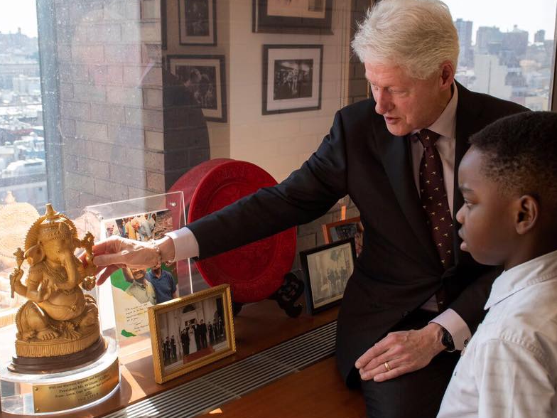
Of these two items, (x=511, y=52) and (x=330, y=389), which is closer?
(x=330, y=389)

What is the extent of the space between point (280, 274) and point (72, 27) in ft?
3.23

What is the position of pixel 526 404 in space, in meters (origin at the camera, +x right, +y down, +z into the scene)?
(0.39, 0.31, 1.07)

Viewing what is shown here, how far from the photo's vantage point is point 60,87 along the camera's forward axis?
5.67ft

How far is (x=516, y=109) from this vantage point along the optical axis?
186 cm

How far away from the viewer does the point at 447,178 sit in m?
1.81

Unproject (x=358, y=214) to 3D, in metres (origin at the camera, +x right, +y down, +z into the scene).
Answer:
(0.32, 0.02, 2.66)

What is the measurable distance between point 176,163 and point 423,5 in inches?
32.7

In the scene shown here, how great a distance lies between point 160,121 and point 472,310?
1.01m

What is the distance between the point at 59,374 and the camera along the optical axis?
155 cm

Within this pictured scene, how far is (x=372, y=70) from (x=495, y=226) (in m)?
0.64

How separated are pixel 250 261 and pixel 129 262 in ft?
1.80

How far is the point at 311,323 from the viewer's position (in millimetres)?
2147

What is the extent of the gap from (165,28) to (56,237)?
0.73m

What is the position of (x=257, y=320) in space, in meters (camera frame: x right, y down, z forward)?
(-0.07, 0.36, 2.16)

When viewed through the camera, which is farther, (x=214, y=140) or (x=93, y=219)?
(x=214, y=140)

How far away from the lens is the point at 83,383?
5.15 feet

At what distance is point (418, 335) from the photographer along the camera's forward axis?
173 cm

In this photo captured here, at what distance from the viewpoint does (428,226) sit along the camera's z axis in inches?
70.9

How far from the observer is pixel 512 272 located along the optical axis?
120 centimetres

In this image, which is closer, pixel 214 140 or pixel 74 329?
pixel 74 329

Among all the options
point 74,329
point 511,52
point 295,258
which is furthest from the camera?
point 511,52

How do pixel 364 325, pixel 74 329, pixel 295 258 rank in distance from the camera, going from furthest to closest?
pixel 295 258 → pixel 364 325 → pixel 74 329
